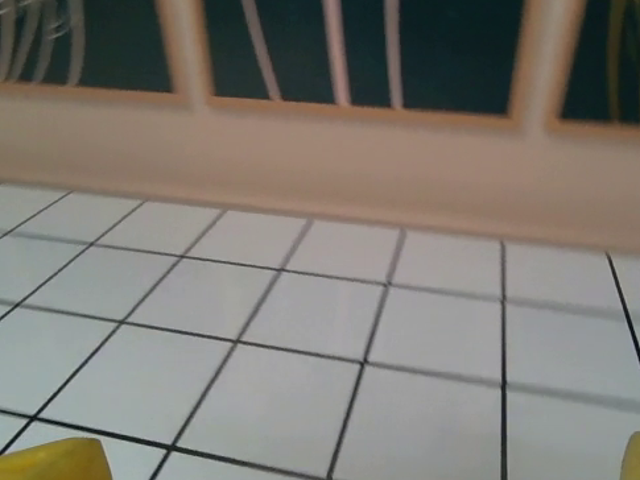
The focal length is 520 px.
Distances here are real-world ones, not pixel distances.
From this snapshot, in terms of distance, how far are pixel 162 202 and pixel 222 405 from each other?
1.057 ft

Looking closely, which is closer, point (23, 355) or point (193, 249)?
point (23, 355)

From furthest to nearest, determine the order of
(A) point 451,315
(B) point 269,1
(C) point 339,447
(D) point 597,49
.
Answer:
(B) point 269,1 > (D) point 597,49 > (A) point 451,315 > (C) point 339,447

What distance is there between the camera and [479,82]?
487 mm

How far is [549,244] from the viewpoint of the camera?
0.515 m

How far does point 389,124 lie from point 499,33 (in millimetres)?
130

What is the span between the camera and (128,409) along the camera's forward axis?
347 millimetres

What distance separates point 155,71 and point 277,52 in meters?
0.143

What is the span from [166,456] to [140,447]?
0.019 metres

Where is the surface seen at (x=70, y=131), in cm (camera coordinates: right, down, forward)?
(-29.8, -13.0, 65.0)

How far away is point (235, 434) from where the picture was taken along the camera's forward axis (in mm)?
325

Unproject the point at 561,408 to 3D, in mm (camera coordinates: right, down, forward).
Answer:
(161, 112, 331)

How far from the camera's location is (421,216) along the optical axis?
568 millimetres

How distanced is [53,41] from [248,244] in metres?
0.321

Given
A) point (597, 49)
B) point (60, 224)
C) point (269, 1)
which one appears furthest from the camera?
point (60, 224)

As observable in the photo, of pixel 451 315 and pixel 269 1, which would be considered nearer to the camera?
pixel 451 315

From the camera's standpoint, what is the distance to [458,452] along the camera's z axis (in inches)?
12.00

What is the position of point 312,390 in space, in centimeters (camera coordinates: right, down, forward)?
(-0.5, 10.4, 35.4)

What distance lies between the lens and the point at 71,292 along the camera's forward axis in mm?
464

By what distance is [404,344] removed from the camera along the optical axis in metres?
0.390

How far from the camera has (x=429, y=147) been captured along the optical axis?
1.738ft

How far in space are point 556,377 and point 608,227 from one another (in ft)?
0.764

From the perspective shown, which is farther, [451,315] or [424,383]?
[451,315]
